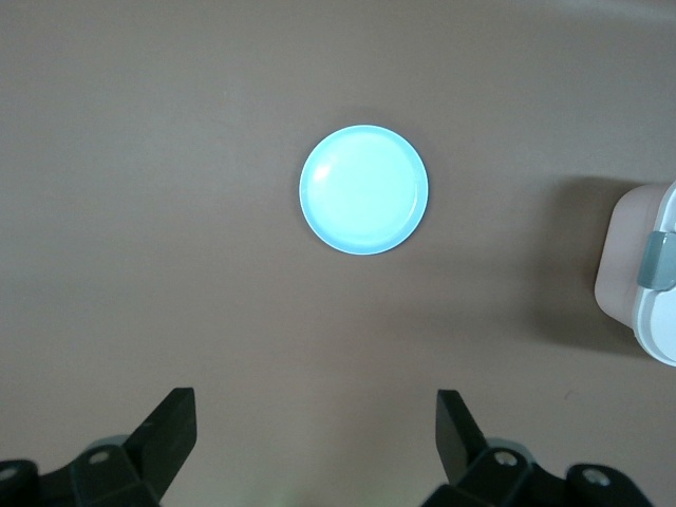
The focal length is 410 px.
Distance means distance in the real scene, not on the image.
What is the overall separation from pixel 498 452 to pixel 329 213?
518mm

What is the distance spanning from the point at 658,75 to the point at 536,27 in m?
0.185

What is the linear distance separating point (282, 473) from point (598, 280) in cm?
58.5

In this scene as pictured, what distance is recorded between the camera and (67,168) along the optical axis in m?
0.625

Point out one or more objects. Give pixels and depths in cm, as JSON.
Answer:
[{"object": "blue plate", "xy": [364, 190], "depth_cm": 60.3}]

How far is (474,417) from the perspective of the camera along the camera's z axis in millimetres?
654

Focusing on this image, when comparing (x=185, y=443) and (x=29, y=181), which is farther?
(x=29, y=181)

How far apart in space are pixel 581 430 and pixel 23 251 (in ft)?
3.069

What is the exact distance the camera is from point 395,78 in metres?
0.587

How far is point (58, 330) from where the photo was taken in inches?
26.09

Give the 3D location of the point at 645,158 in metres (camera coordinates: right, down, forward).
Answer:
(0.441, -0.144, 0.587)

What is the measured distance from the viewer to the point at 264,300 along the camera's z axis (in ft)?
2.103

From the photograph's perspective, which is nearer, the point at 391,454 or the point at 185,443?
the point at 185,443

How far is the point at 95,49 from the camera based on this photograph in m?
0.598

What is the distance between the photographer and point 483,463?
0.105 metres

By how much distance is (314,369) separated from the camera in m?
0.653

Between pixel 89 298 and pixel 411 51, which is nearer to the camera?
pixel 411 51

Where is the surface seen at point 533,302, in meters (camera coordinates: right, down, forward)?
(0.295, 0.068, 0.624)
